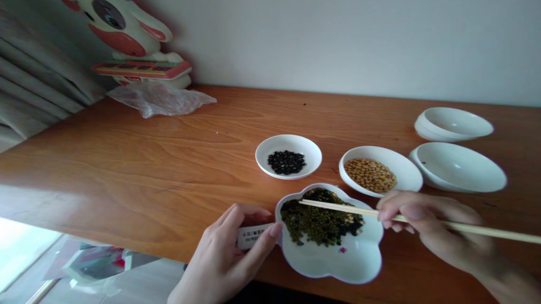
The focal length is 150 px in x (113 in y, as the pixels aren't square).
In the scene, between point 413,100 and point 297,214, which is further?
point 413,100

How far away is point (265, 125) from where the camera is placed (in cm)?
38.3

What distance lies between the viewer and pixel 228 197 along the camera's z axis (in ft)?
0.872

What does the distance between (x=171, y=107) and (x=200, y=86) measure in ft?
0.608

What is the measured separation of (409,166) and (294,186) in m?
0.195

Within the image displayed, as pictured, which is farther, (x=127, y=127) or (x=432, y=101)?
(x=432, y=101)

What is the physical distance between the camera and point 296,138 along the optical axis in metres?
0.281

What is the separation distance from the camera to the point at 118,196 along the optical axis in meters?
0.274

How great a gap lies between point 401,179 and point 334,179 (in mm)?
108

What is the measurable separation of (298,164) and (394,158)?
0.545 feet

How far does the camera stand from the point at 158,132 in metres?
0.381

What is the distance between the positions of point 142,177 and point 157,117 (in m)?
0.241

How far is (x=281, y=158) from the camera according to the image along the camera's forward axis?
303mm

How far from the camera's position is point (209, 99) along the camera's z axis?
43.1 centimetres

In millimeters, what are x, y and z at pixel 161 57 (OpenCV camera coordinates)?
(-327, -375, 426)

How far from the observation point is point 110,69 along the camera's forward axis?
42.7cm

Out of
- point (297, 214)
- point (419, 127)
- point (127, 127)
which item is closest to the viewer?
point (297, 214)

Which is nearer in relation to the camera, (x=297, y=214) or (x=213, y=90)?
(x=297, y=214)

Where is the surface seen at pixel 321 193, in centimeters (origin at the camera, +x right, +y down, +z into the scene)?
(8.6, 9.3, 25.1)

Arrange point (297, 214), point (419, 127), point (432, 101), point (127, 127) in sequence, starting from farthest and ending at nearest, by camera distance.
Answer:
point (432, 101), point (127, 127), point (419, 127), point (297, 214)

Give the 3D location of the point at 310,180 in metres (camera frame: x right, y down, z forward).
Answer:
(0.078, 0.073, 0.286)

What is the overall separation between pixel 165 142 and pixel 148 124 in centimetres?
11.2

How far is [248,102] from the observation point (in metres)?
0.452
